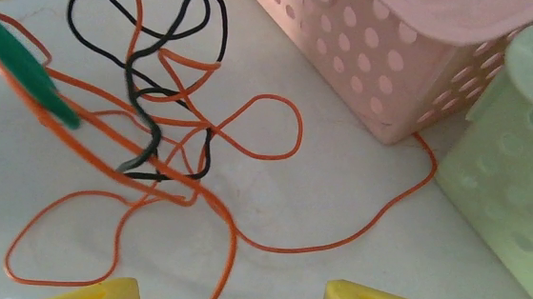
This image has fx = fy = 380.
Query: Is the left half of the image free of the part of the pale green basket @ <485, 174>?
Result: Yes
Query: To tow the pale green basket @ <485, 174> toward the nearer side edge of the picture, do you pull it right?
Result: Yes
